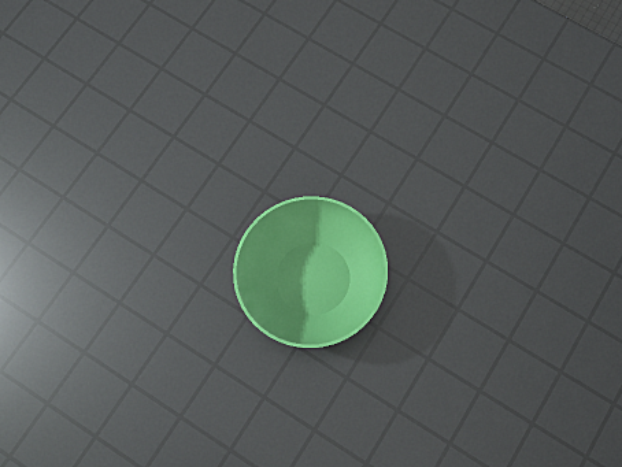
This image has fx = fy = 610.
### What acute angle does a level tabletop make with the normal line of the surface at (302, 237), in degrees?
61

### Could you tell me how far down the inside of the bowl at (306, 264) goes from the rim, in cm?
3.9

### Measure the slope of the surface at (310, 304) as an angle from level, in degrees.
0

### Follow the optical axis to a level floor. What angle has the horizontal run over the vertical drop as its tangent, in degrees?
16

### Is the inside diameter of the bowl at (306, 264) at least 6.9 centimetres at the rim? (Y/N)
Y.

